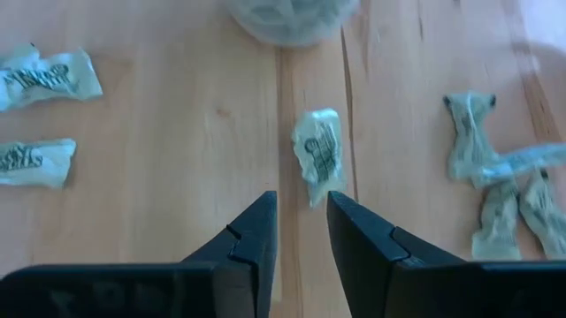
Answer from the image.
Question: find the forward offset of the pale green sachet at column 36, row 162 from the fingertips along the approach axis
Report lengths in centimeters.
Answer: About 4.6 cm, forward only.

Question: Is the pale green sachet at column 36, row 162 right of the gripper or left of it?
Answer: Left.

